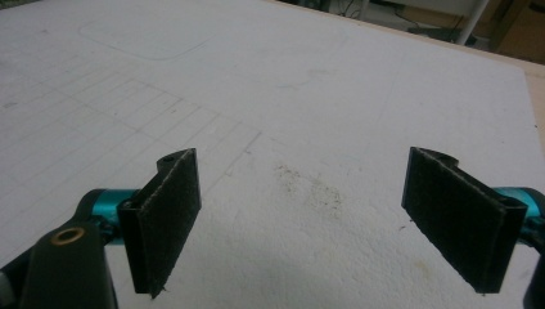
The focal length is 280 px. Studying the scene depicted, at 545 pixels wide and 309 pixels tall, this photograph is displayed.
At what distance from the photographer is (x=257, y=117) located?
0.734 ft

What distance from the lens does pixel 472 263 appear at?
6.9 centimetres

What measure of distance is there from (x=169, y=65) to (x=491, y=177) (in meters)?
0.287

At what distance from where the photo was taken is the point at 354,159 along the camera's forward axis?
0.648 feet

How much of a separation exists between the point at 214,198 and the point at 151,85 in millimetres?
139

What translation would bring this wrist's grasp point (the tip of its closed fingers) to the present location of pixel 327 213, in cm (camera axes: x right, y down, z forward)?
(2.4, 2.8, 5.3)

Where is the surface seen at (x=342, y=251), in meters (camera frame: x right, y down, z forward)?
(0.038, 0.052, 0.149)

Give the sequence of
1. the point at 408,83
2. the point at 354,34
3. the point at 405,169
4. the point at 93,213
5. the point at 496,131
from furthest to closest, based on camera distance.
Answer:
the point at 354,34
the point at 408,83
the point at 496,131
the point at 405,169
the point at 93,213

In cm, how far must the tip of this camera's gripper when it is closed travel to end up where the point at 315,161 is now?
8.4

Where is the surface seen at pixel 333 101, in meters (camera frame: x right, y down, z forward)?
(0.054, -0.047, 0.247)

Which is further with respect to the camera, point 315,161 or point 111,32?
point 111,32

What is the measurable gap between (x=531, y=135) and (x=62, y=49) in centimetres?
44.3

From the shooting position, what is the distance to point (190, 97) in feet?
0.784

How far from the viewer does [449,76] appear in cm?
29.1

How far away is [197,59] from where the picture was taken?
0.285 meters

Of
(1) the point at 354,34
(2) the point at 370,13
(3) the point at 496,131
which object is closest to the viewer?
(3) the point at 496,131

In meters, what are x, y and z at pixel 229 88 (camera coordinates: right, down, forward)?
(-0.038, -0.059, 0.252)

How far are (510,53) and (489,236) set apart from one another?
7.747 ft

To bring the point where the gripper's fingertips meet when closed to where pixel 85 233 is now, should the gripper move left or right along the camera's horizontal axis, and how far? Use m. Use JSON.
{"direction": "left", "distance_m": 0.049}

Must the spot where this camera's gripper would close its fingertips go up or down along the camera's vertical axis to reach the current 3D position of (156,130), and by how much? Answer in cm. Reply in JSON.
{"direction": "up", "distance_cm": 2.4}

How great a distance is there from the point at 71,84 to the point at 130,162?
121 mm

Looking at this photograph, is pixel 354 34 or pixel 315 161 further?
pixel 354 34

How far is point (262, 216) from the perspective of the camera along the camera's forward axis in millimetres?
161

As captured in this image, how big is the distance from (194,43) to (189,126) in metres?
0.145

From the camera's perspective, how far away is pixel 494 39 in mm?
1882

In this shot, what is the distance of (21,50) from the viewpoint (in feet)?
0.916
